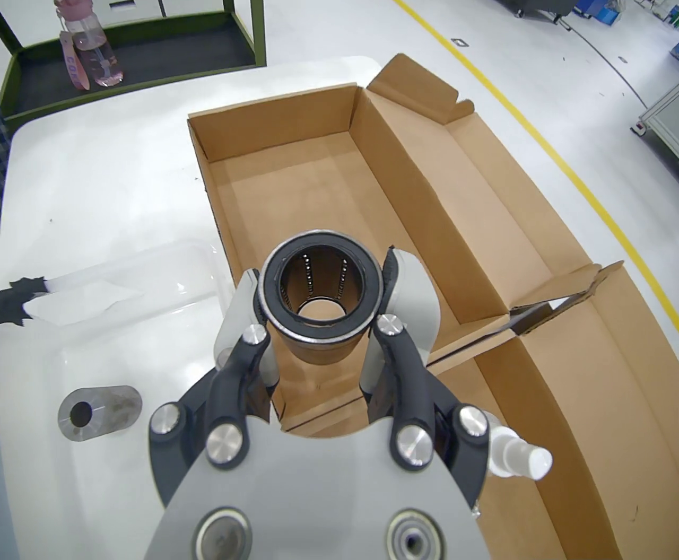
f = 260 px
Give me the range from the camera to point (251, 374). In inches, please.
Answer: 3.0 inches
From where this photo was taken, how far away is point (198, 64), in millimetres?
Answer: 679 millimetres
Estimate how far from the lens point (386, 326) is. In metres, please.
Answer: 0.089 metres
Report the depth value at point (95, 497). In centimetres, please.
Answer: 19.3 centimetres
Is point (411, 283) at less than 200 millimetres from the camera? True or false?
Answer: true
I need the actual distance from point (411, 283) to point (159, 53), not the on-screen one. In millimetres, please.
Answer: 1011 millimetres
